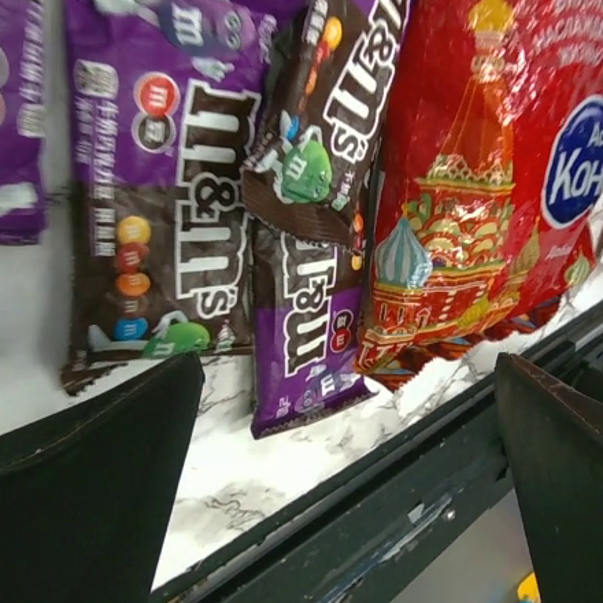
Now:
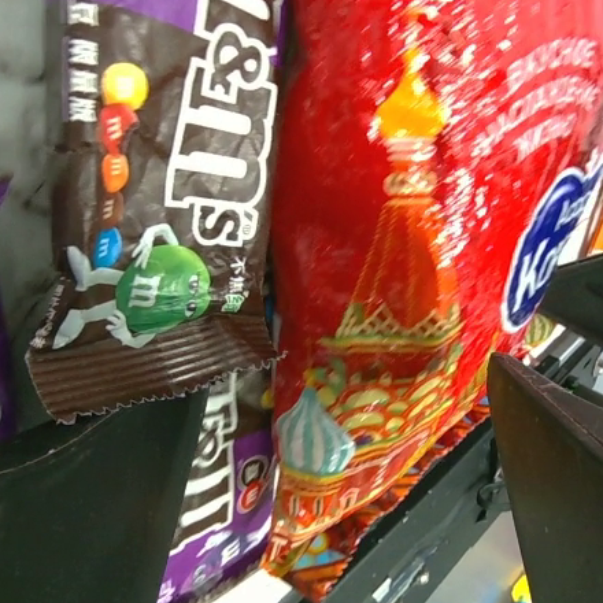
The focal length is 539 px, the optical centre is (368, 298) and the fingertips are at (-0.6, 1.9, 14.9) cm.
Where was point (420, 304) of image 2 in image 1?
[487, 157]
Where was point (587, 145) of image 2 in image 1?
out of view
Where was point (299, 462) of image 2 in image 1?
[390, 276]
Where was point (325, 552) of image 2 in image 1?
[398, 369]
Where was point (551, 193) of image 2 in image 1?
[583, 108]
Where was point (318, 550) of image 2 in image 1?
[393, 368]
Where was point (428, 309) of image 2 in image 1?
[492, 160]
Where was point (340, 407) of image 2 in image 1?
[425, 231]
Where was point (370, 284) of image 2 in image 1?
[455, 138]
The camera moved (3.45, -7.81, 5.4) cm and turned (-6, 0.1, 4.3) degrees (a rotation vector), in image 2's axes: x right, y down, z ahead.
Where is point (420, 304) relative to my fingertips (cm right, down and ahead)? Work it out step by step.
In image 1: (487, 157)
Lens distortion: small
Without the rotation = (487, 157) rotated by (6, -0.1, -4.3) degrees = (477, 86)
Parallax in y = 86 − 304 = -218 px
Pixels from centre = 86 − 298 = -212 px
Depth = (focal length × move down − pixels from centre × move ahead) ÷ parallax = (539 × (-7.81) − (-212) × 5.4) ÷ (-218) = (-4209.59 − (-1144.8)) ÷ (-218) = -3064.79 ÷ (-218) = 14.1 cm
Right of the camera = (x − centre x) × depth ÷ focal length = (420 − 368) × 14.1 ÷ 539 = 1.4 cm
Down from the camera = (y − centre y) × depth ÷ focal length = (304 − 298) × 14.1 ÷ 539 = 0.2 cm
Offset = (right, down, depth) − fingertips = (1.4, 0.2, 14.1) − (-0.6, 1.9, 14.9) = (2.0, -1.7, -0.8) cm
If I closed now, would that point be between the fingertips? maybe
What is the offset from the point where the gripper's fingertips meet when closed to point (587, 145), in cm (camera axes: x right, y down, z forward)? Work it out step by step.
In image 1: out of view, so can't triangulate
Depth ≈ 17.5 cm
Right of the camera = (x − centre x) × depth ÷ focal length = (587 − 368) × 17.5 ÷ 539 = 7.1 cm
Down from the camera = (y − centre y) × depth ÷ focal length = (145 − 298) × 17.5 ÷ 539 = -5.0 cm
Offset = (right, down, depth) − fingertips = (7.1, -5.0, 17.5) − (-0.6, 1.9, 14.9) = (7.7, -6.9, 2.6) cm
If I closed now, would that point be between the fingertips? no
